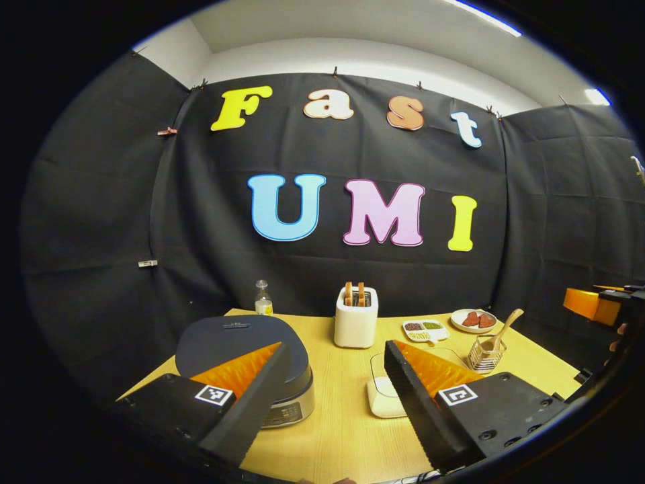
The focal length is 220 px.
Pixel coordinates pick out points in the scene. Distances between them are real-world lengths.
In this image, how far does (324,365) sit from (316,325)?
0.257m

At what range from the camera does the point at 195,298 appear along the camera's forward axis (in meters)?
0.863

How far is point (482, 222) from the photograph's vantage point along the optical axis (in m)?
0.748

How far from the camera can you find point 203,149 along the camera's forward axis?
33.70 inches

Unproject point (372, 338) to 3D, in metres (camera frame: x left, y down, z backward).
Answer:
(-0.149, 0.336, -0.585)

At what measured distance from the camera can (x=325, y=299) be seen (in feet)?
2.827

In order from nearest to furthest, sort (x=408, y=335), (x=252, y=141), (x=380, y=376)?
(x=380, y=376) < (x=408, y=335) < (x=252, y=141)

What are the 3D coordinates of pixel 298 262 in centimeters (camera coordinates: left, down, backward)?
(9.7, 9.4, -86.2)

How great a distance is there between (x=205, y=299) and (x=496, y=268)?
1356mm

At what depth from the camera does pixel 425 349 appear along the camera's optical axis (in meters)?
0.540

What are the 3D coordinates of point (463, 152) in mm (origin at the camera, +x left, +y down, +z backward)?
(-633, -476, -748)

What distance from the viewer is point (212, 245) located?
851 mm

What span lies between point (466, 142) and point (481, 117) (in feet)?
0.989

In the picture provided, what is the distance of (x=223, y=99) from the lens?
33.04 inches

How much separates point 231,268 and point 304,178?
52.8cm

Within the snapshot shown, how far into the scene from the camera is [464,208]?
0.759 meters

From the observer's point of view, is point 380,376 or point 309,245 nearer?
point 380,376

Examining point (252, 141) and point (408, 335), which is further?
point (252, 141)

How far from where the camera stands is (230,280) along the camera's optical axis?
33.71 inches

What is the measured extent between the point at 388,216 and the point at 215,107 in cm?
112.7

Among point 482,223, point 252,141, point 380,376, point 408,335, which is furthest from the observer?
point 252,141

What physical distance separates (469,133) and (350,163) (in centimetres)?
63.9

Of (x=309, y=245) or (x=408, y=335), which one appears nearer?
(x=408, y=335)
